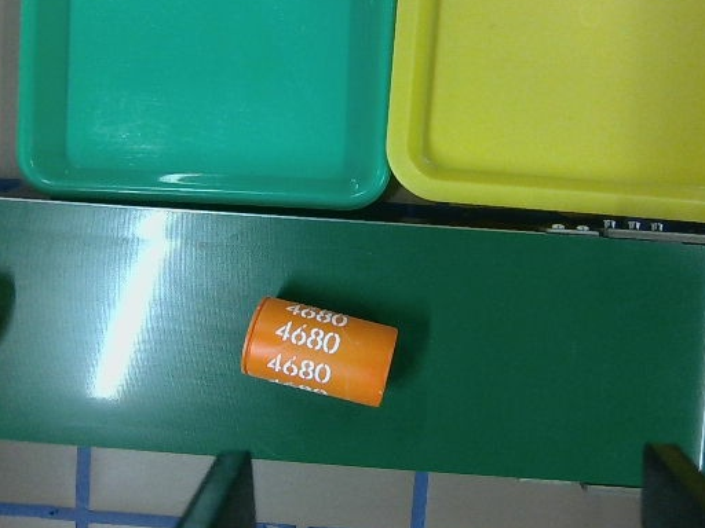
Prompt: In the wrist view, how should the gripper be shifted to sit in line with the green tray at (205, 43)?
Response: 14.6 cm left, 15.7 cm up

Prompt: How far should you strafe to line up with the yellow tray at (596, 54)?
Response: 12.5 cm right

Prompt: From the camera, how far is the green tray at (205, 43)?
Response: 44.8 cm

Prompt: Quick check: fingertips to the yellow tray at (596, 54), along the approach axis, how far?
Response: 30.1 cm

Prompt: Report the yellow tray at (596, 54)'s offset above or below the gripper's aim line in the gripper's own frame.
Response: 14.9 cm up

